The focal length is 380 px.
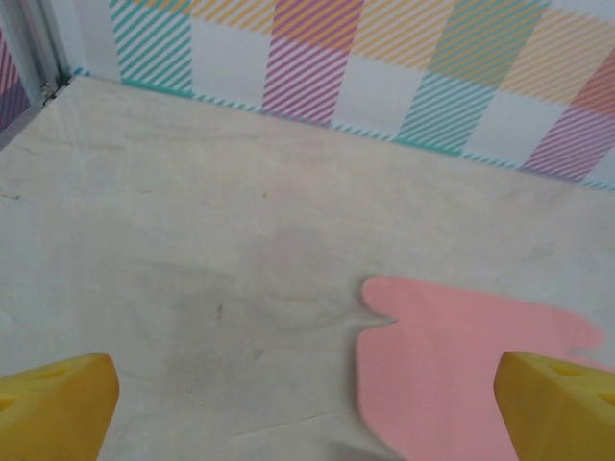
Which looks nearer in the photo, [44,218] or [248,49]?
[44,218]

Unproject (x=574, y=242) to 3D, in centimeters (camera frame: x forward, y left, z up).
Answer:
(39.8, -29.0, -1.1)

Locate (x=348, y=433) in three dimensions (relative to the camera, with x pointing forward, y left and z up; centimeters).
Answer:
(23.6, -2.9, -12.7)

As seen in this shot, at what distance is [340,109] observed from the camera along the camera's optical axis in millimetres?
451

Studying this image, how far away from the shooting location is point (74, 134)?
36.1cm

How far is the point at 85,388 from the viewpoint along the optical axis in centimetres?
8.1

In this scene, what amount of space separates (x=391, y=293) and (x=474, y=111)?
0.863 feet

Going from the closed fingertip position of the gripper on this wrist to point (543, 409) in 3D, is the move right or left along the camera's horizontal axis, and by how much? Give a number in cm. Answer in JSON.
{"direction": "right", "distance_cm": 4.8}

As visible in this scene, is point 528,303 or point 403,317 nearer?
point 403,317

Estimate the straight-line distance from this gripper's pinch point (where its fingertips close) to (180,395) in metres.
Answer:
0.172

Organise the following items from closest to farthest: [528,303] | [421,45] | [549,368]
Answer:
1. [549,368]
2. [528,303]
3. [421,45]

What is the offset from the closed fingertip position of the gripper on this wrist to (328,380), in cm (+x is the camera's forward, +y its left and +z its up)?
(16.2, -1.7, -6.6)

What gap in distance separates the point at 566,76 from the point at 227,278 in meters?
0.412

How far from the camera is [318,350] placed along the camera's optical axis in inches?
10.56

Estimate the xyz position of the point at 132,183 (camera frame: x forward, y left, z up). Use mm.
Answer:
(335, 152, 43)

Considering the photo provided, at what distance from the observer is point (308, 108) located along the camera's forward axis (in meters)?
0.453

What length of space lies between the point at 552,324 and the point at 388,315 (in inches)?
5.90

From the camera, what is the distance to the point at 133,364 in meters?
0.238

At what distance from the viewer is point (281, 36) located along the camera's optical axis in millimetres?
398

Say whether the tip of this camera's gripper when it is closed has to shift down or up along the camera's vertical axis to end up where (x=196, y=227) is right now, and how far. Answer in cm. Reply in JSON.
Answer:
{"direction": "up", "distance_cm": 3.9}

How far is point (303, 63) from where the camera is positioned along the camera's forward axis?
41.6 centimetres

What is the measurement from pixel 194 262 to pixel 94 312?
76 millimetres

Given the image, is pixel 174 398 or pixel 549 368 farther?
pixel 174 398

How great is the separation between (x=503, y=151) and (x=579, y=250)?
15.3cm

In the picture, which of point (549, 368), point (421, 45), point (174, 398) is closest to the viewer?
point (549, 368)

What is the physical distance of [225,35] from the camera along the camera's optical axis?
0.401 m

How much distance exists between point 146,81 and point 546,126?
47.9 cm
